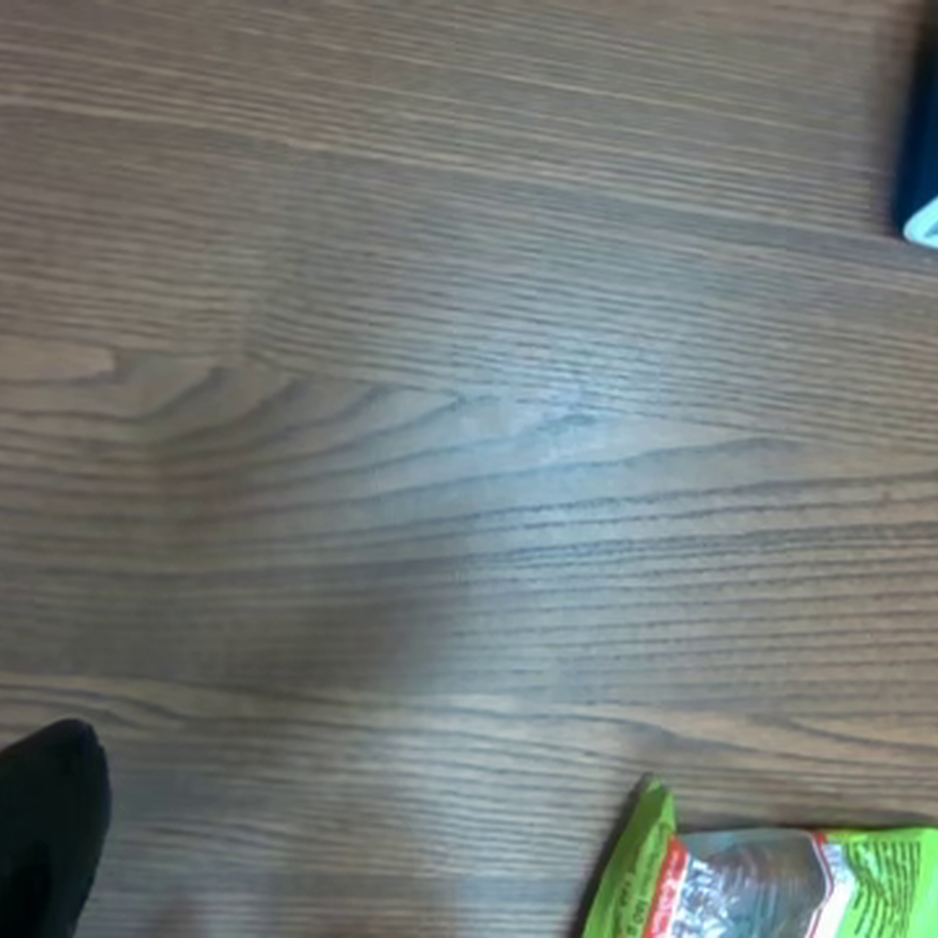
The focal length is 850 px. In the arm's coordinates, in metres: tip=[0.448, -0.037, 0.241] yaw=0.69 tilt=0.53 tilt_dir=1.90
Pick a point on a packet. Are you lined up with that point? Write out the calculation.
Packet: at (777, 881)
Spot straight below the gripper: (414, 575)
Offset right in the picture ≈ 0.156 m
Offset up in the picture ≈ -0.134 m
Picture right, in the arm's axes = (cos(yaw), sin(yaw)) = (cos(0.69), sin(0.69)) = (0.771, 0.637)
Picture up, in the arm's axes = (-sin(yaw), cos(yaw)) = (-0.637, 0.771)
Move = offset right × picture right + offset up × picture up = 0.156 × (0.771, 0.637) + (-0.134) × (-0.637, 0.771) = (0.206, -0.004) m
Target = tip + move = (0.448, -0.037) + (0.206, -0.004) = (0.654, -0.041) m
Length of the move = √(0.206² + (-0.004)²) = 0.206 m
Lined up (within 0.02 m)? 0.206 ≥ 0.02, so no
